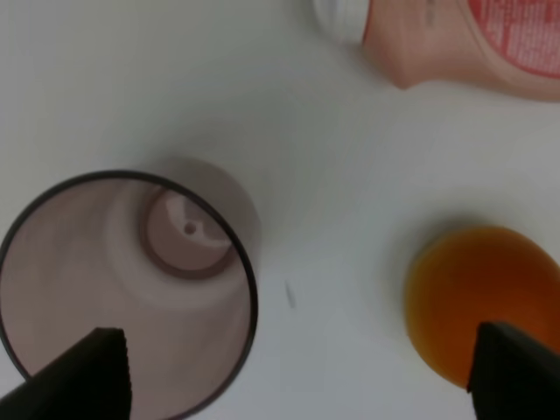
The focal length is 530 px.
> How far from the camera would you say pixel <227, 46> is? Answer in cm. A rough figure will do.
23
